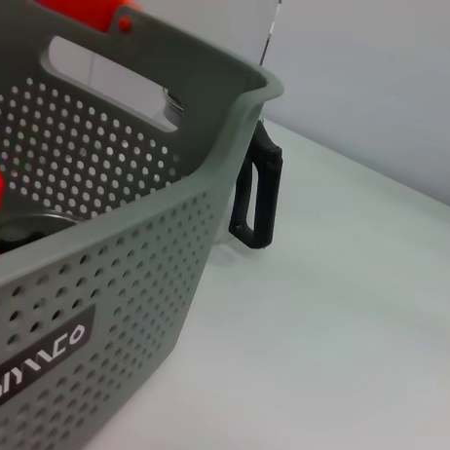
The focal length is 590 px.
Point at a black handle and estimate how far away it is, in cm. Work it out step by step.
Position in the image: (265, 153)
Edge pixels: (248, 247), (267, 133)
Size in the image = √((267 − 248)² + (247 − 133)²) = 116 px
Real size ≈ 10.1 cm
Distance from the camera = focal length × real size / size in the image = 590 × 10.1 / 116 = 51.4 cm
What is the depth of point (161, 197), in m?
0.25
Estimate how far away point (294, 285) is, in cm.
52.9
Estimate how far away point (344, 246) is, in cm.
63.2
